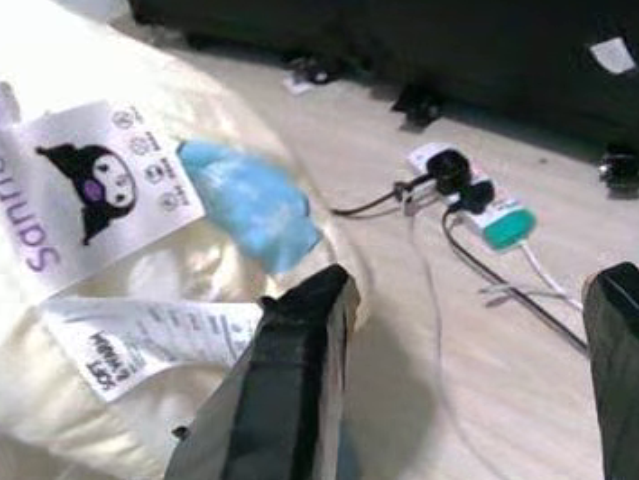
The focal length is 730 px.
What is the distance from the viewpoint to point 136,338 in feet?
0.910

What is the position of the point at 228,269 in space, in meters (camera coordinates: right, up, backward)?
(-0.038, -0.012, -0.321)

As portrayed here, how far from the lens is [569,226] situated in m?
0.830

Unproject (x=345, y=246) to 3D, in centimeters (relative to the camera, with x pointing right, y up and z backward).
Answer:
(1.5, -0.3, -40.5)

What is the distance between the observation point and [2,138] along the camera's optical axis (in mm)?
260

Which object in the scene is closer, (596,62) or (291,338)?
(291,338)

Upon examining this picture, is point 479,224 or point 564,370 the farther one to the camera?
point 479,224

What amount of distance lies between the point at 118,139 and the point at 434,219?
63.5 cm

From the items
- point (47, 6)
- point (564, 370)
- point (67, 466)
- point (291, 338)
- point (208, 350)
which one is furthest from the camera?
point (564, 370)

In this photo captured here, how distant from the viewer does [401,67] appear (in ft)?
3.092

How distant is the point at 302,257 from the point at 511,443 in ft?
1.320

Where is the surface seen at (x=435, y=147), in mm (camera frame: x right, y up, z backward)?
(155, 123, -953)

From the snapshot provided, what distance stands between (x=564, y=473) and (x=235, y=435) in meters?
0.640

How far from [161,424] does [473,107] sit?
78.7 centimetres

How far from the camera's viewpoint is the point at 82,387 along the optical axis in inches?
10.67

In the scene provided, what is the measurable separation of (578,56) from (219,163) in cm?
53.5

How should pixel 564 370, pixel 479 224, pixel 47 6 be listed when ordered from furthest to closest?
pixel 479 224, pixel 564 370, pixel 47 6

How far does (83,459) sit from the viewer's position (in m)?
0.285

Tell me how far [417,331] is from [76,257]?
560 millimetres

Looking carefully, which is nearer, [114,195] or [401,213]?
[114,195]

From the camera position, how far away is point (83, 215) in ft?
0.899

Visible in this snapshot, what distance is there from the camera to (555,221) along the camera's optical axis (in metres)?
0.841

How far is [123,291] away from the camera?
282mm
